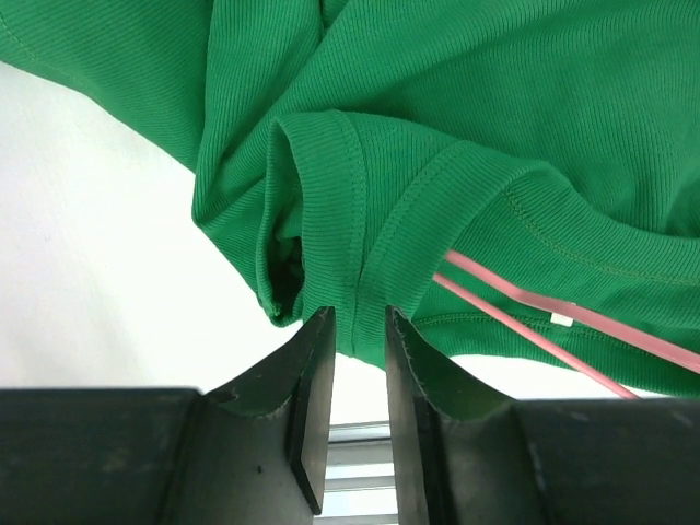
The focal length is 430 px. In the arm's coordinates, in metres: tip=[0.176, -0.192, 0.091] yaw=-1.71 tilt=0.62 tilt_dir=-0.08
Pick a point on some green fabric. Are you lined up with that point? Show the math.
Green fabric: at (361, 139)
Going straight down, the gripper lands at: (360, 306)
Error right in the picture: about 0.001 m
Error up in the picture: about 0.061 m
Picture right, in the arm's axes = (cos(yaw), sin(yaw)) = (cos(-1.71), sin(-1.71)) = (-0.139, -0.990)
Picture up, in the arm's axes = (-sin(yaw), cos(yaw)) = (0.990, -0.139)
Move = error right * picture right + error up * picture up = 0.001 * (-0.139, -0.990) + 0.061 * (0.990, -0.139) = (0.060, -0.009) m
New position = tip + move = (0.176, -0.192) + (0.060, -0.009) = (0.236, -0.201) m
Distance to move = sqrt(0.060^2 + (-0.009)^2) = 0.061 m
Lined up (within 0.02 m)? 0.061 >= 0.02, so no
